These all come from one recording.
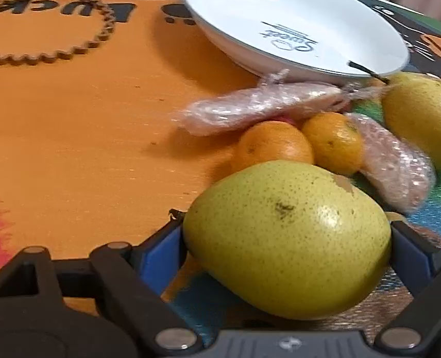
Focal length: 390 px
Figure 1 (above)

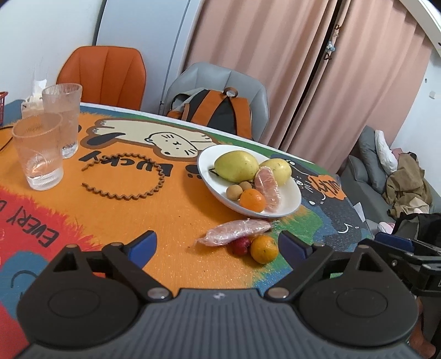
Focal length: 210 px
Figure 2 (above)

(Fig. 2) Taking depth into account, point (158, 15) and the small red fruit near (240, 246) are 1.152 meters apart.
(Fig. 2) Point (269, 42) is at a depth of 1.259 meters.
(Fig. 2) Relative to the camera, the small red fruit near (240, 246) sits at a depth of 0.262 meters.
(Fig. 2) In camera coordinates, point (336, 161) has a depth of 1.944 meters.
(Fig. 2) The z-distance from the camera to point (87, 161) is 0.316 meters.
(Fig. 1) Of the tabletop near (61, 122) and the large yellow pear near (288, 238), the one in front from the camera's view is the large yellow pear.
